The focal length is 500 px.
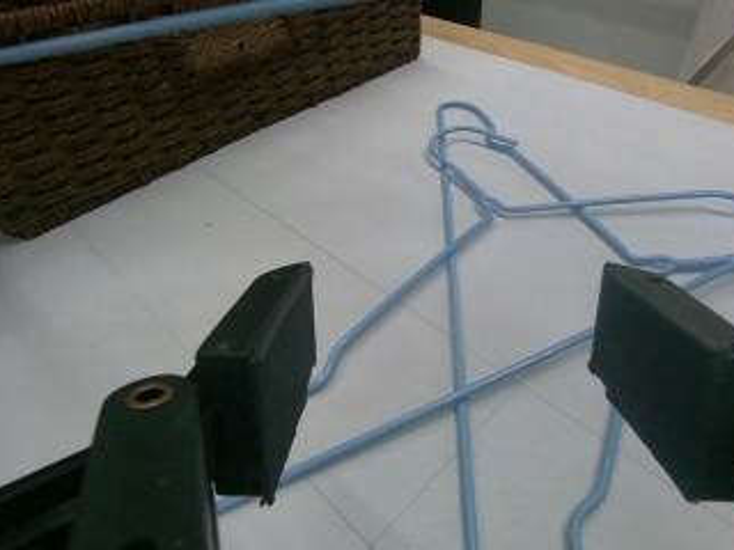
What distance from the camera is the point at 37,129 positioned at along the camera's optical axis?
304 mm

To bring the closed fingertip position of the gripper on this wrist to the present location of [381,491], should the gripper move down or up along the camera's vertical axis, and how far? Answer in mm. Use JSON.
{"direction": "down", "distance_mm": 77}

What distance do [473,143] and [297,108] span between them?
0.151 m

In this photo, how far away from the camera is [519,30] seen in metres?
1.751

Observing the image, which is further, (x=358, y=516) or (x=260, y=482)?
(x=358, y=516)

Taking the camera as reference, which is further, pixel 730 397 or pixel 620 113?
pixel 620 113

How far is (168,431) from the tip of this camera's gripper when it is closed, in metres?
0.066

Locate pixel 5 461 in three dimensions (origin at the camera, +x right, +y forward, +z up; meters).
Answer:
(-0.149, 0.219, -0.077)

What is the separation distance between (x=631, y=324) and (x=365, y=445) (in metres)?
0.143

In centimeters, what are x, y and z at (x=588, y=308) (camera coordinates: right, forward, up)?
(11.2, 24.4, -1.7)

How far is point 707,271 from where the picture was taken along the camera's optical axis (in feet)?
0.838

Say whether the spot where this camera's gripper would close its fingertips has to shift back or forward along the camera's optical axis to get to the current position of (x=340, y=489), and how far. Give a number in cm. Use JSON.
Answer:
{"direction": "forward", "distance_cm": 8.2}

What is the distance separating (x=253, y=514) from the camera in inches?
7.51

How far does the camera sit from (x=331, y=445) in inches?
8.16

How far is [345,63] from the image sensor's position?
425 mm

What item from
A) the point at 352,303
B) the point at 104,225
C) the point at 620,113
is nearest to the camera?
the point at 352,303

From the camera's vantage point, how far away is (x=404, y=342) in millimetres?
241

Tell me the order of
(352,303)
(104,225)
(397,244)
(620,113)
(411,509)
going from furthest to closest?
(620,113)
(104,225)
(397,244)
(352,303)
(411,509)

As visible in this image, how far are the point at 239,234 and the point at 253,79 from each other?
0.140 meters

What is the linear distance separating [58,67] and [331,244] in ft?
0.595

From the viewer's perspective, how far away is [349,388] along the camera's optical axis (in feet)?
0.741

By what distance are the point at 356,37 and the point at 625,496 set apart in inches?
15.24

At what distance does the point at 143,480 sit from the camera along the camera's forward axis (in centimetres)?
5.5

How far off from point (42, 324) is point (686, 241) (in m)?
0.354

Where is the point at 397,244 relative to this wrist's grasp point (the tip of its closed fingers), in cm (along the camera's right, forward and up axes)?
(0.0, 18.2, 2.5)

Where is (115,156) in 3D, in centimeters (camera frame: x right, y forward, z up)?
(-16.2, 33.8, 7.7)

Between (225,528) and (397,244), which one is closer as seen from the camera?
(225,528)
